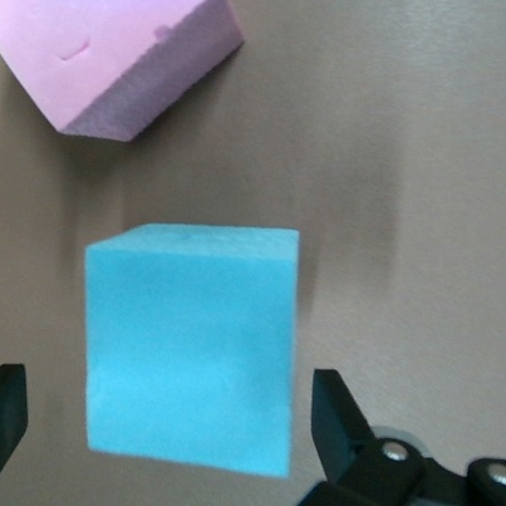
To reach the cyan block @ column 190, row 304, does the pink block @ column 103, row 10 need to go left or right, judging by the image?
Right.
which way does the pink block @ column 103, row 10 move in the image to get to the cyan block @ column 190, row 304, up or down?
Down.
